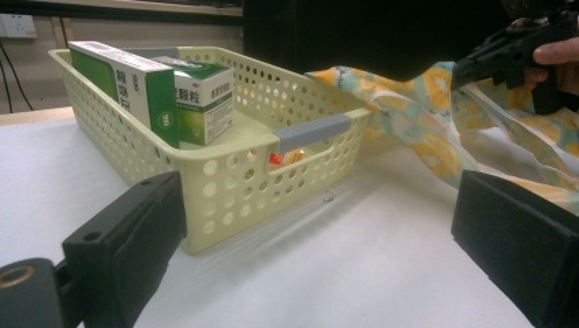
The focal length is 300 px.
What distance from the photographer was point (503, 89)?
0.343 metres

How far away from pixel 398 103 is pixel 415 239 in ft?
0.402

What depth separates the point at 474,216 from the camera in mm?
84

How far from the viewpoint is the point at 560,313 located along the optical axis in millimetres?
61

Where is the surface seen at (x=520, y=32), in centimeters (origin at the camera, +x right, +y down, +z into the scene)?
(23.8, -13.6, 30.3)

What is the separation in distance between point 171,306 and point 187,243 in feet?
0.135

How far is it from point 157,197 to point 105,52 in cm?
27.7

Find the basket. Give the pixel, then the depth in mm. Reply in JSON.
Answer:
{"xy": [226, 185], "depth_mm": 189}

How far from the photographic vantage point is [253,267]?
20.1 cm

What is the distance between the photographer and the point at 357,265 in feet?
0.704

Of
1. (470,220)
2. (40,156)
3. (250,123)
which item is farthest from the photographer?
(250,123)

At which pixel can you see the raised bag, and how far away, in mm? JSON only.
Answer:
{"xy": [410, 129], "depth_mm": 277}

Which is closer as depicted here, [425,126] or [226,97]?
[425,126]

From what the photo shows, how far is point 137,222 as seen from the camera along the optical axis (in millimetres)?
66

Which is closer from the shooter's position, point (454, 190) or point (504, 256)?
point (504, 256)

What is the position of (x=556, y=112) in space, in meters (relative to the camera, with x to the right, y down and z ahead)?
(0.297, -0.057, 0.328)

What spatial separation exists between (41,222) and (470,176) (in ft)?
0.867

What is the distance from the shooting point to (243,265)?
20.1cm

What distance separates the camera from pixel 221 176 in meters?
0.183
